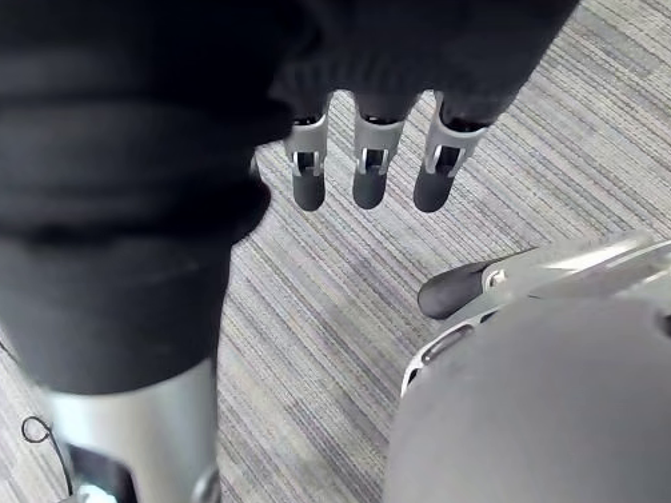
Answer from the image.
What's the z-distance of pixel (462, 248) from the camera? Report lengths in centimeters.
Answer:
58.8 centimeters.
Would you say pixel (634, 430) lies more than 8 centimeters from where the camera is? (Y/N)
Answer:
Y.
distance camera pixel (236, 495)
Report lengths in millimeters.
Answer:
614 millimeters.
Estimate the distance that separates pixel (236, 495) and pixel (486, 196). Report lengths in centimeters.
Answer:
59.6 centimeters.
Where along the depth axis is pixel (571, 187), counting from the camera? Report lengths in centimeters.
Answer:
56.5 centimeters.
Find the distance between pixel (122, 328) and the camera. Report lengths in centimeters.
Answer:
7.6 centimeters.
